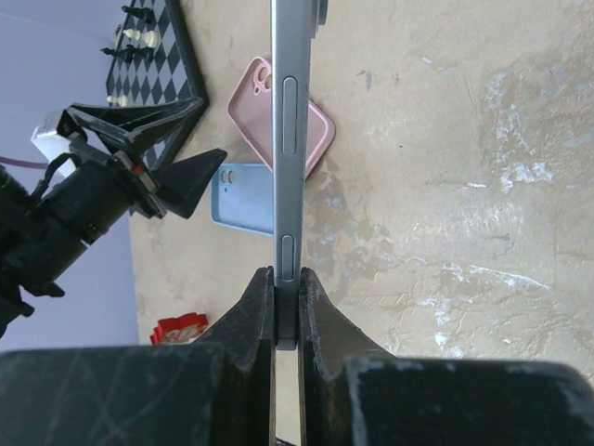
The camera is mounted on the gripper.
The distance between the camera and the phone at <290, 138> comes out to 3.6 inches.
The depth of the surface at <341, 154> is 14.1 inches.
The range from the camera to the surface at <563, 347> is 9.1 inches.
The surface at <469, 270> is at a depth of 10.7 inches.
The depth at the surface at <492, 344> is 10.3 inches.
